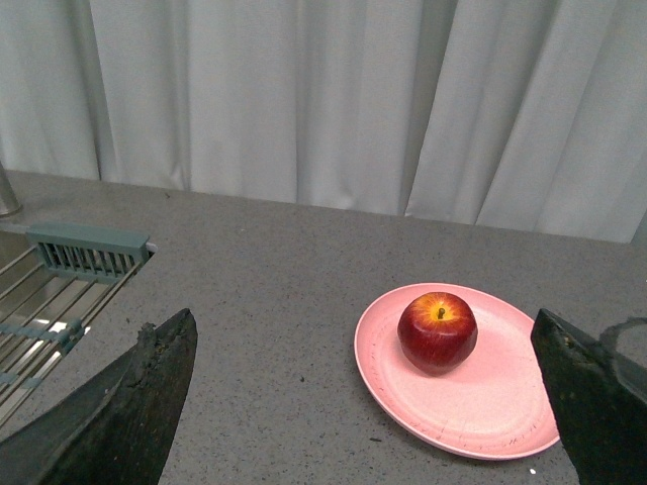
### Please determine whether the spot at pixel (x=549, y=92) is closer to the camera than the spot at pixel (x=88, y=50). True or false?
True.

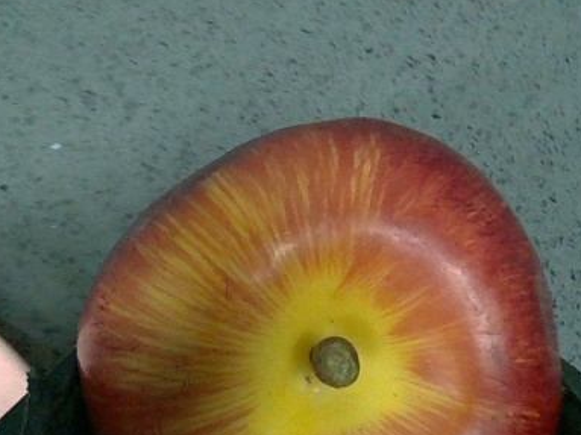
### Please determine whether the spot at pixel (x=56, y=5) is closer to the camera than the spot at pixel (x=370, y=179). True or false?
False.

